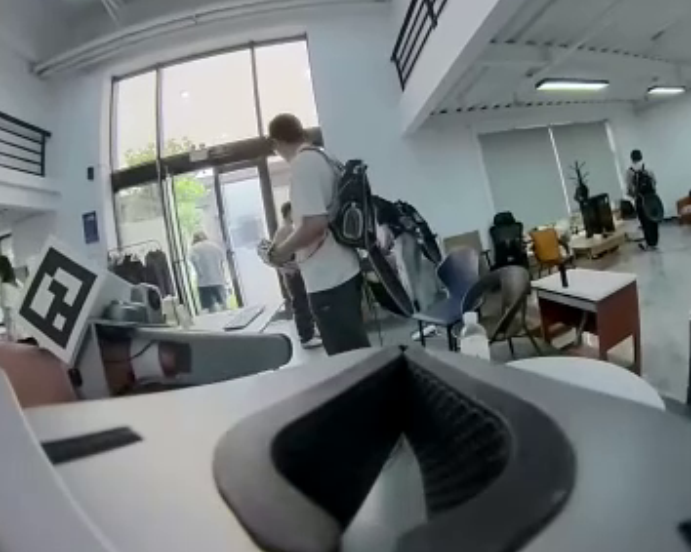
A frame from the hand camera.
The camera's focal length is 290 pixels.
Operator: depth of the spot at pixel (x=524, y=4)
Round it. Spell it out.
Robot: One hundred thirty-eight centimetres
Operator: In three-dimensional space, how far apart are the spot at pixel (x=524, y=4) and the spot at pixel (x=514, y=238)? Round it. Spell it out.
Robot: Three hundred nineteen centimetres
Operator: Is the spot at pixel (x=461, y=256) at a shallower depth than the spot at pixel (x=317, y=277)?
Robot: No
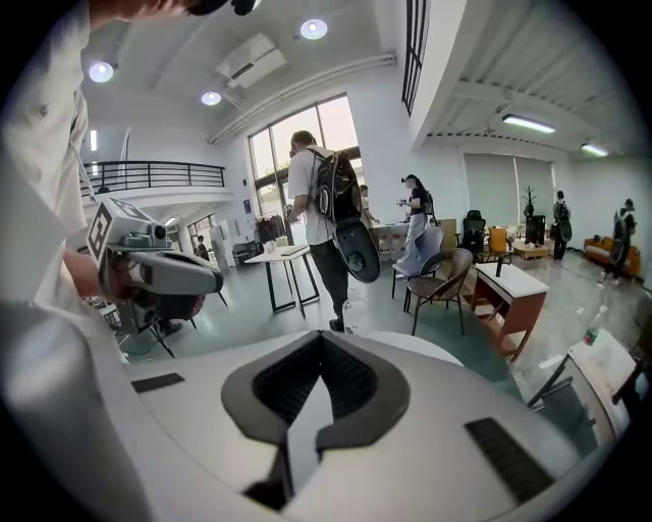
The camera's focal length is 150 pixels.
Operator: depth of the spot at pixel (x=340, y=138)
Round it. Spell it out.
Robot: Three hundred forty-four centimetres
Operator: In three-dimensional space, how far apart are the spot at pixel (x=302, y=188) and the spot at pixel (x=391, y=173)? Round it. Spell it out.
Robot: Three hundred three centimetres
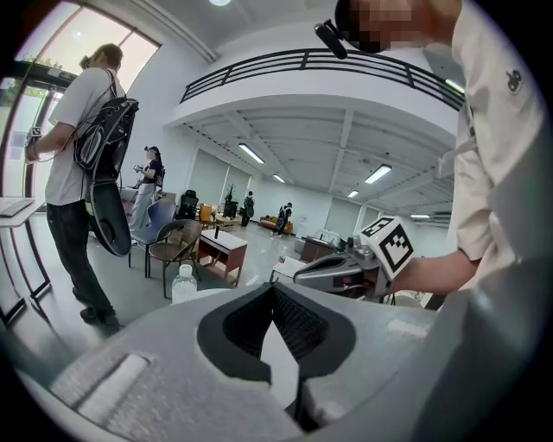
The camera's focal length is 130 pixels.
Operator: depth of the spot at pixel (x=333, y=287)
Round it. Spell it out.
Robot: Seventeen centimetres
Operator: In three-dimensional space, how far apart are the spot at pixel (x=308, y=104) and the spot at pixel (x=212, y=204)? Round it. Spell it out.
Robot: Four hundred thirty-eight centimetres
